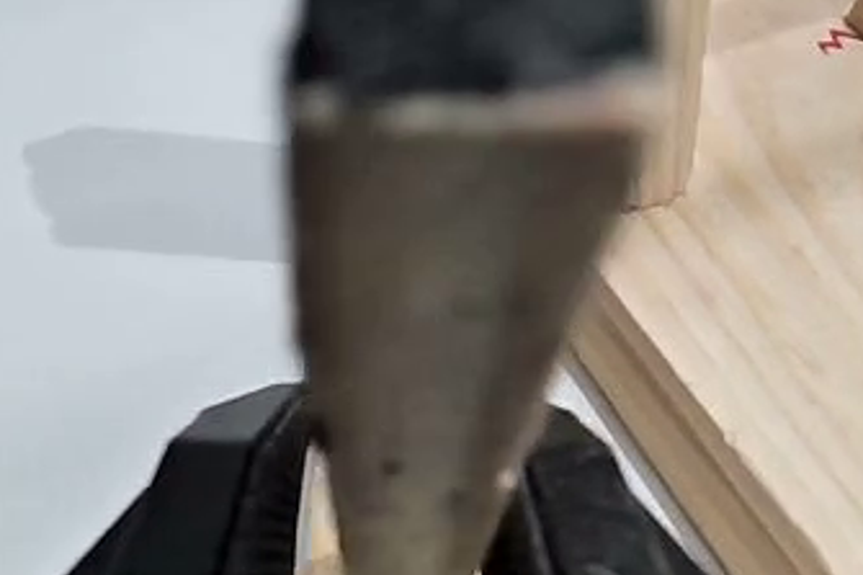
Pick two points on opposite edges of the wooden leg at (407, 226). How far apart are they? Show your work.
True size ~ 1.5 cm
Opposite edges: (292, 226), (614, 226)
Size in pixels = 614 - 292 = 322 px
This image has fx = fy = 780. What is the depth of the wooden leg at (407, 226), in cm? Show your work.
Distance from the camera = focal length * true size / size in pixels = 780 * 1.5 / 322 = 3.6 cm
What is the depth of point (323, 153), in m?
0.034
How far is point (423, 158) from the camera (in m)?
0.033
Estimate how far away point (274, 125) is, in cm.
21.8
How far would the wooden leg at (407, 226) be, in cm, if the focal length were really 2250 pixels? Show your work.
Distance from the camera = focal length * true size / size in pixels = 2250 * 1.5 / 322 = 10.5 cm
